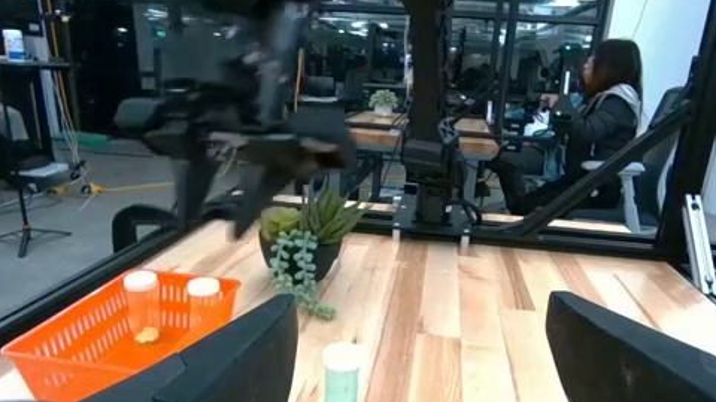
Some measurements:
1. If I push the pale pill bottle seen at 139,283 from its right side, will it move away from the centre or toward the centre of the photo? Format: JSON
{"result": "away from the centre"}
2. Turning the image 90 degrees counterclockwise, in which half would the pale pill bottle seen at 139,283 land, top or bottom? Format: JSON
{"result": "bottom"}
